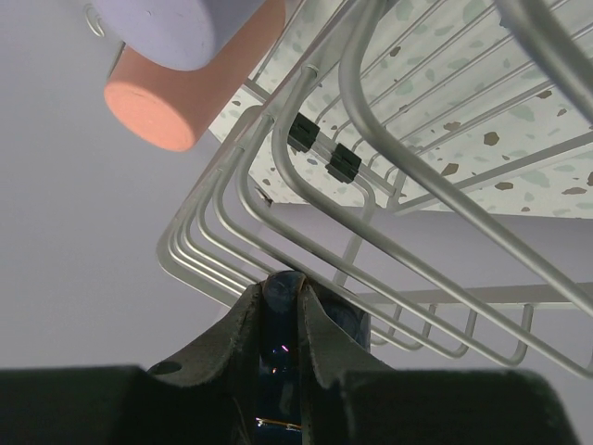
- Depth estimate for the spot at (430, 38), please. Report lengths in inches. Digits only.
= 11.4
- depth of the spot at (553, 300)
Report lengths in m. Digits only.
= 0.158
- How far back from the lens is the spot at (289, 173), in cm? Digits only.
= 8.8
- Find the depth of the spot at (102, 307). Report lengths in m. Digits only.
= 0.465
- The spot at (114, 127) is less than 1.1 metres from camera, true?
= yes
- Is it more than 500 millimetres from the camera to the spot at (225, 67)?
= no
